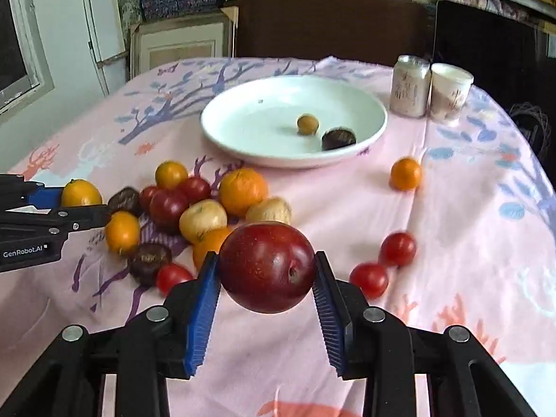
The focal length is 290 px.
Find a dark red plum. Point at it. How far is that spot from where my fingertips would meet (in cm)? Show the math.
Where the fingertips would meet: pixel (269, 266), depth ≈ 12.9 cm
Dark red plum: pixel (268, 267), depth ≈ 10.1 cm
Ahead = object depth - fingertip depth = 10.1 - 12.9 = -2.8 cm
Right of the fingertips ≈ -0.1 cm
Down from the fingertips ≈ -0.7 cm
Total distance = √(ahead² + right² + down²) = √((-2.8)² + (-0.1)² + (-0.7)²) = 2.9 cm
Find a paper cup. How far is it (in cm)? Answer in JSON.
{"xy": [449, 93], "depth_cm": 36.7}
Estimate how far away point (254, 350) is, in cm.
18.3
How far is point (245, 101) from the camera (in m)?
0.47
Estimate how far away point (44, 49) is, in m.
0.97
